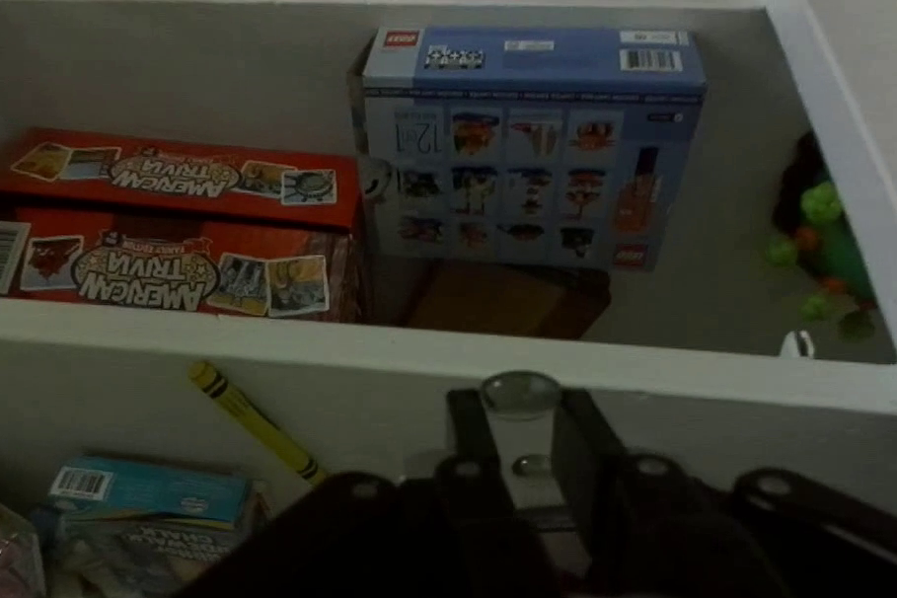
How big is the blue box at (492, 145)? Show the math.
Physical span ≈ 19.2 cm
Edges: (362, 142), (688, 151)
Span in the image = √((688 − 362)² + (151 − 142)²) = 326 px
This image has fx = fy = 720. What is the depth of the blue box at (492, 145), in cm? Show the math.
Depth = focal length × physical span / span in the image = 720 × 19.2 / 326 = 42.4 cm
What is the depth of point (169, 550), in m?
0.332
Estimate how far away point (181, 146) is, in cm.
53.6
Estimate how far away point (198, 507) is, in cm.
30.4
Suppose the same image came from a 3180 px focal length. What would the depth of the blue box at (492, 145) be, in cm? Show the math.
Depth = focal length × physical span / span in the image = 3180 × 19.2 / 326 = 187.3 cm
